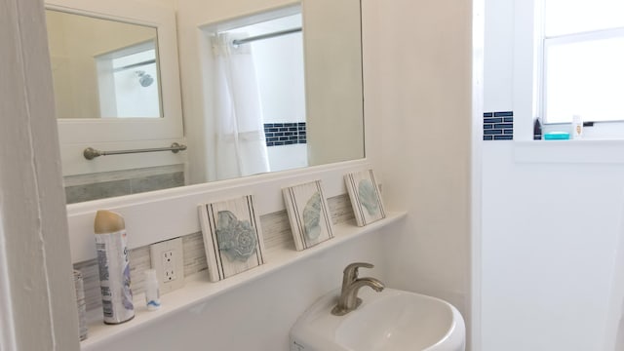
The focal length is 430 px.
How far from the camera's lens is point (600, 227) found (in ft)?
7.01

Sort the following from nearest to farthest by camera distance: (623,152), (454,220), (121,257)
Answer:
(121,257) < (454,220) < (623,152)

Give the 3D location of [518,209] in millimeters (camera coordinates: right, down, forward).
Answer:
(1136, 185, 2361)

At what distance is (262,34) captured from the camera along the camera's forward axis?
1.59 m

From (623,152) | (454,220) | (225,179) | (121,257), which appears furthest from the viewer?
(623,152)

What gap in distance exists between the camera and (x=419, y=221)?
158cm

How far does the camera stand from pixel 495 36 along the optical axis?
235cm

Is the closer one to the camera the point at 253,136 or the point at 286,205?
the point at 286,205

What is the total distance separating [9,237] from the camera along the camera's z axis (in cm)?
35

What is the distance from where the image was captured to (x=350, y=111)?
5.49ft

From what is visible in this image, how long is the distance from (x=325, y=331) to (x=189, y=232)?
484 millimetres

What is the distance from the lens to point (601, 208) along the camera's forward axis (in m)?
2.13

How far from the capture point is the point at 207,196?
0.99 m

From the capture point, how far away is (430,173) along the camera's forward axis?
154 cm

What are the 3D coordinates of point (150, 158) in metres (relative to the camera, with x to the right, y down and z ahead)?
(-0.50, -0.05, 1.32)

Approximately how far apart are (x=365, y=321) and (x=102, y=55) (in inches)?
49.5

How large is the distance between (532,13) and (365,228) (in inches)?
65.5

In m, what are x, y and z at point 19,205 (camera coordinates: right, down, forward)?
(-0.24, 0.02, 0.36)

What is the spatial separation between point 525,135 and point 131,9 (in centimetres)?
202

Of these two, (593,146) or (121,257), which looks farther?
(593,146)

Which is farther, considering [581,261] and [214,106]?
[581,261]

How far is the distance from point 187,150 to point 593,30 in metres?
2.16

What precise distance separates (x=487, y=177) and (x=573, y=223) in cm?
48
